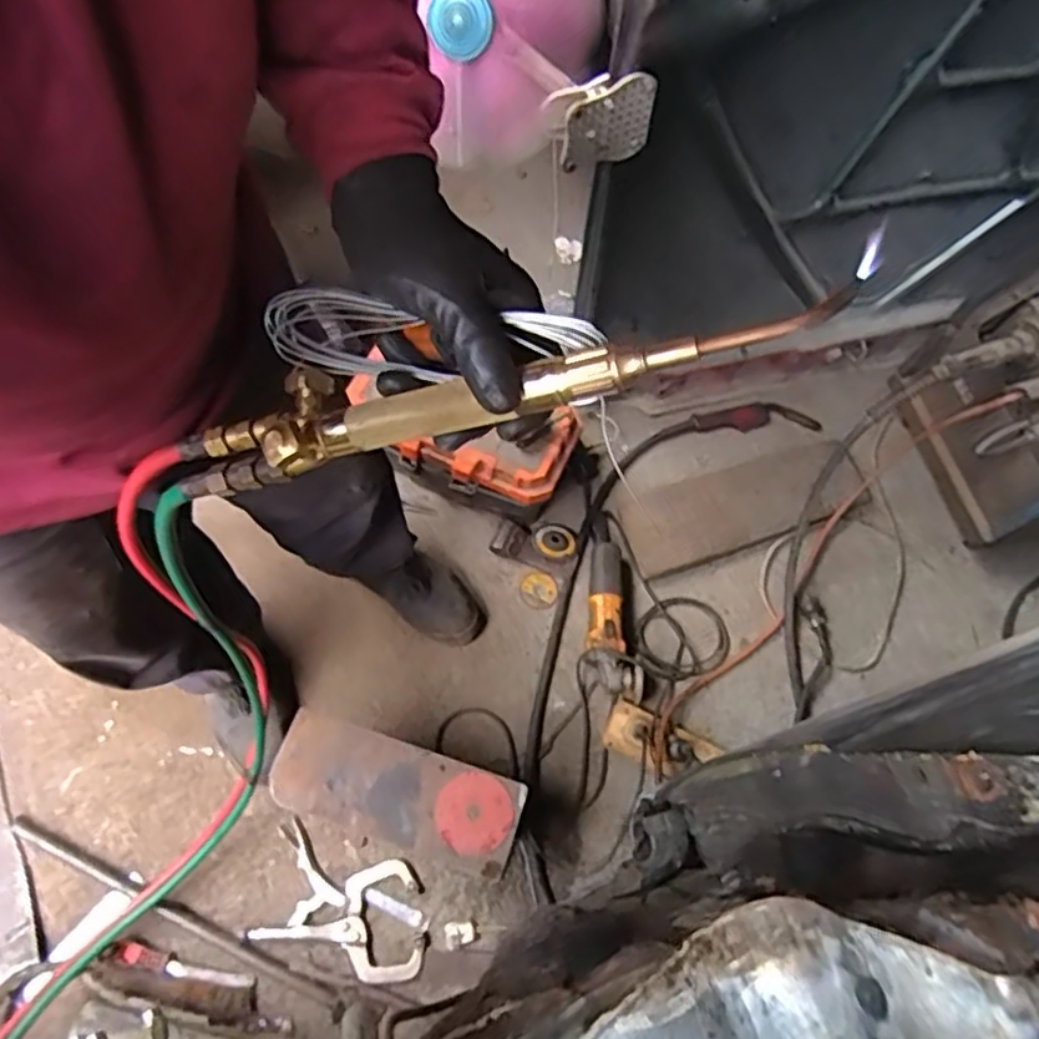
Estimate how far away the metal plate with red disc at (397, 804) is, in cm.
98.2
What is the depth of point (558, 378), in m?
0.393
